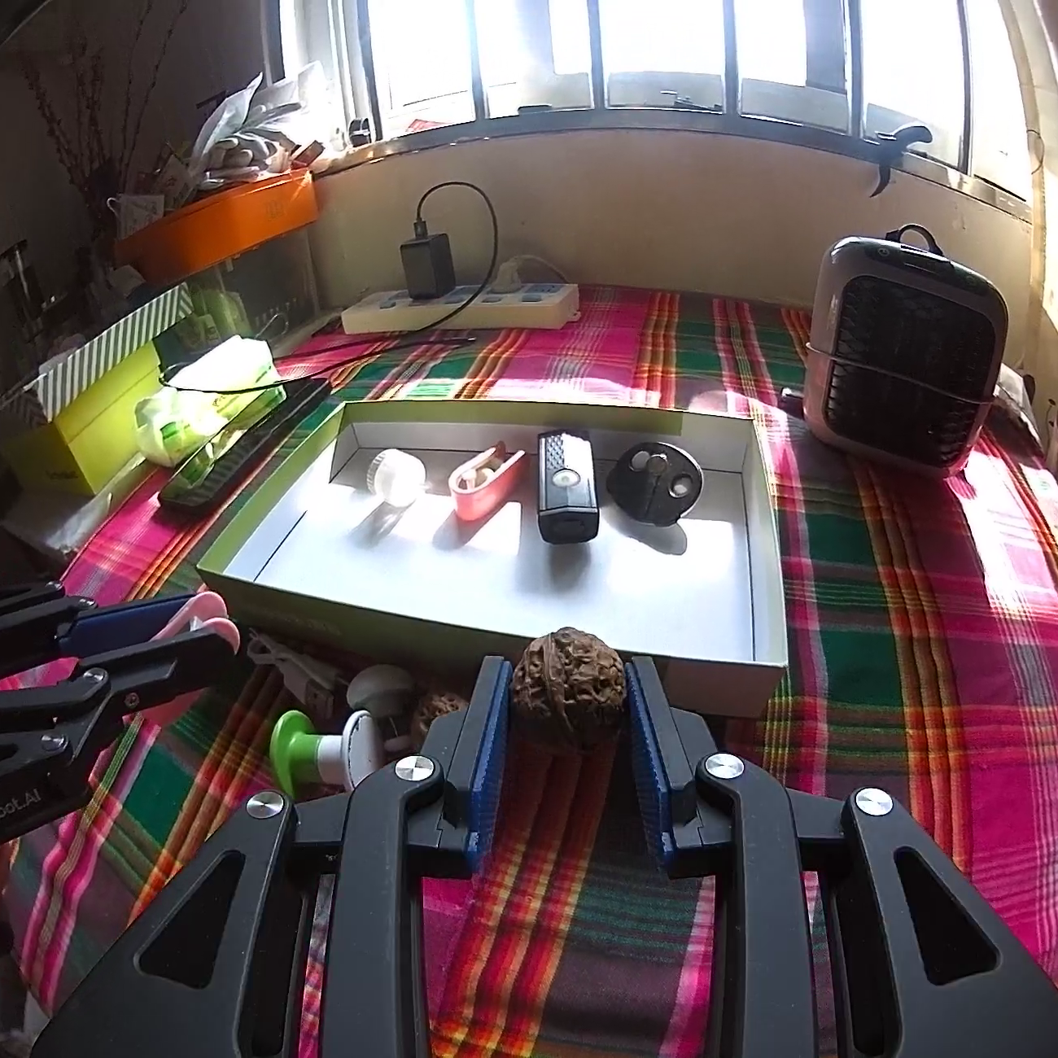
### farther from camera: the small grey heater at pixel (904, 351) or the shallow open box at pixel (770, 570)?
small grey heater

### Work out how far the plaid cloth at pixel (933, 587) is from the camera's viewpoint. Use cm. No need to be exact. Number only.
20

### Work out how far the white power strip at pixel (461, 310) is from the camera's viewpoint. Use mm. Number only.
442

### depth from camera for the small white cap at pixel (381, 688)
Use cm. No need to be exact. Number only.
16

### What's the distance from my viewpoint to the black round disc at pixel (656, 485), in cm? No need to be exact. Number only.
23

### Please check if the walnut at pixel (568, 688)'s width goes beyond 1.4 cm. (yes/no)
Yes.

